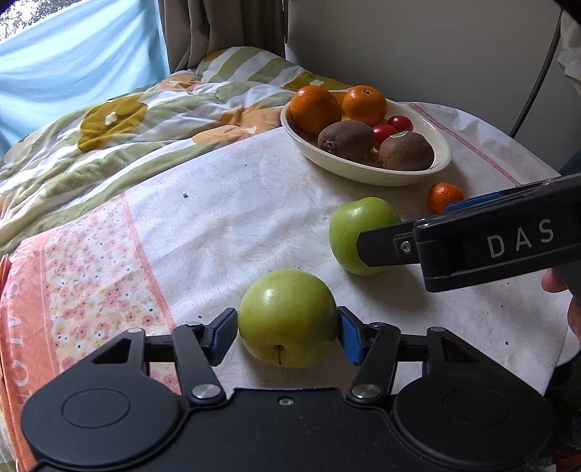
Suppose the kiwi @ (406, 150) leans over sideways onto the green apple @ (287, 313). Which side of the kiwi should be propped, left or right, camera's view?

left

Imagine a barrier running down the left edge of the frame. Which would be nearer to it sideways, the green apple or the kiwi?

the green apple

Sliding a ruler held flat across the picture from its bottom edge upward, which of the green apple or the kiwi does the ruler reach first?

the green apple

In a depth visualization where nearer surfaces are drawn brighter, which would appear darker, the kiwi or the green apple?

the kiwi

